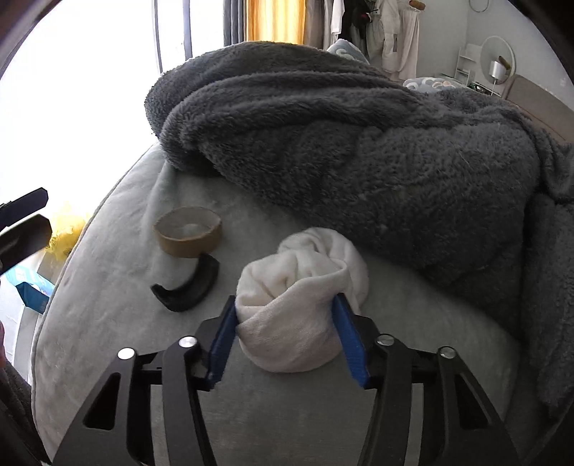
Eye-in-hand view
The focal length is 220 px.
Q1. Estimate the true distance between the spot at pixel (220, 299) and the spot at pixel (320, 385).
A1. 8.7 centimeters or so.

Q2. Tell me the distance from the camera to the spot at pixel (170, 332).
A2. Depth: 12.2 centimeters.

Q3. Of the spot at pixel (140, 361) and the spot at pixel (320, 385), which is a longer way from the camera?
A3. Looks like the spot at pixel (320, 385).

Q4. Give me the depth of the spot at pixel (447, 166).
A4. It's 10.8 centimeters away.

